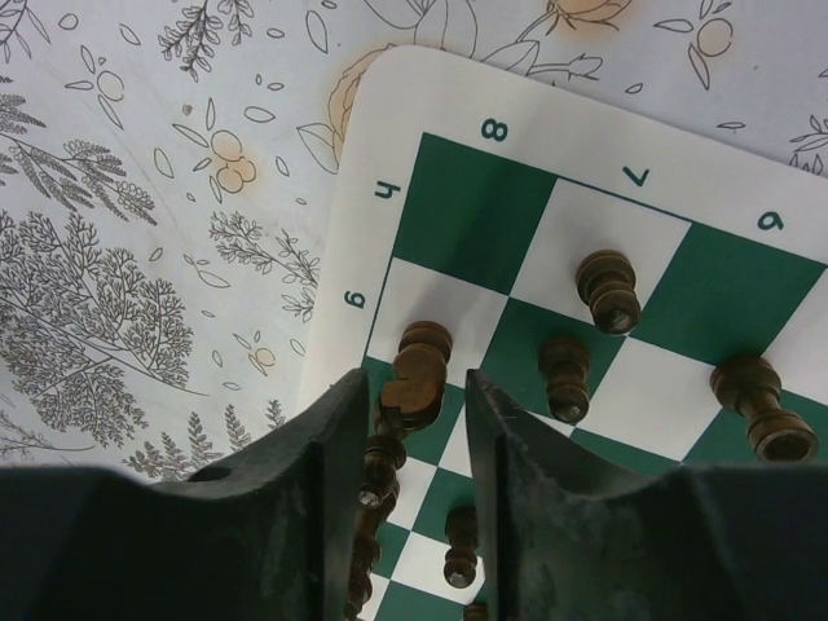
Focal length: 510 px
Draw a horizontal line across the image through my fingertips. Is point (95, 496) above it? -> No.
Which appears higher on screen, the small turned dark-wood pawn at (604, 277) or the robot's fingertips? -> In the image, the small turned dark-wood pawn at (604, 277) appears higher than the robot's fingertips.
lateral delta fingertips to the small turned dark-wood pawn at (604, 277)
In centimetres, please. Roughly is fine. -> Close to 5 cm to the right.
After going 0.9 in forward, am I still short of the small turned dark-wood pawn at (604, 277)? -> no
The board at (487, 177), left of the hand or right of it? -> From what I can see, right.
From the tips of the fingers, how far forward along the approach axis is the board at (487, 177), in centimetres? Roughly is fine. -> Approx. 3 cm.
